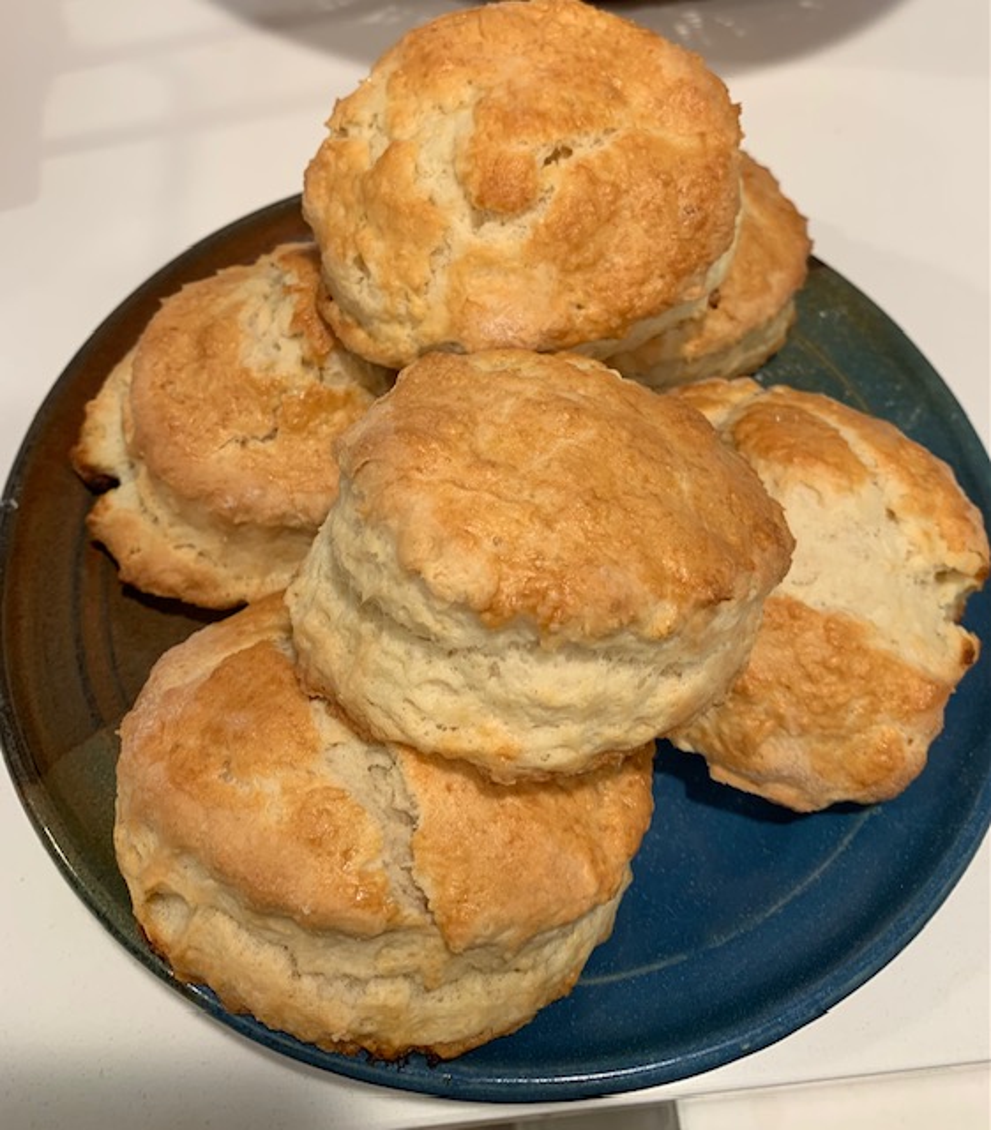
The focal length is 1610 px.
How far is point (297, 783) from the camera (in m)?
0.221
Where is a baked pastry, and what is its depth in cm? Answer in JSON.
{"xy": [354, 857], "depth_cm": 21.7}
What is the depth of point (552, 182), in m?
0.235
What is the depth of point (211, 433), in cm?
26.0
